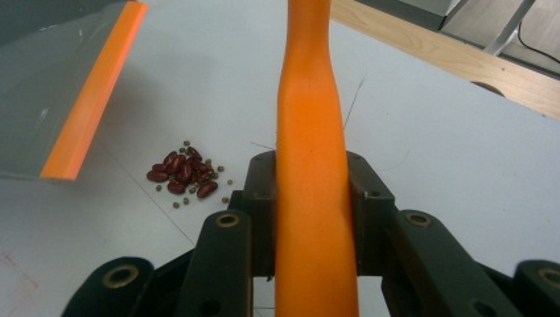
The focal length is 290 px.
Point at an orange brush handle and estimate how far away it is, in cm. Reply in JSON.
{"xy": [316, 258], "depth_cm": 7.6}
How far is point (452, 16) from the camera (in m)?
1.584
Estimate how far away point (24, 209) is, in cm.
21.5
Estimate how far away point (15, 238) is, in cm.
20.3
